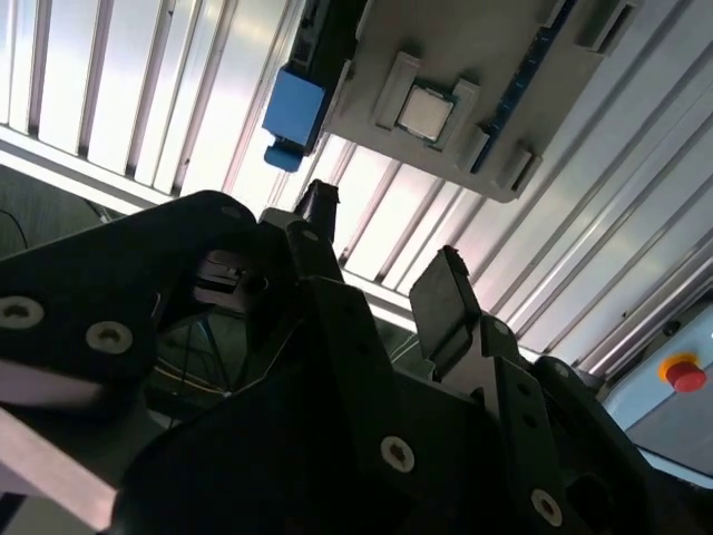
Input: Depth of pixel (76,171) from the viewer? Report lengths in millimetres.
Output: About 379 millimetres.
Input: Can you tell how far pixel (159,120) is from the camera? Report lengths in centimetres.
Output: 35.2 centimetres or so.
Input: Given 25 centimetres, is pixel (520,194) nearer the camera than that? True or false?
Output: false
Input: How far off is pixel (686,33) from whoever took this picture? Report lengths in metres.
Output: Its depth is about 0.308 metres.
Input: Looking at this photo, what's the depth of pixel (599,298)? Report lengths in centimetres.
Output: It's roughly 42.8 centimetres from the lens.
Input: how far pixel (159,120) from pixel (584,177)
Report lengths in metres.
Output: approx 0.350 metres
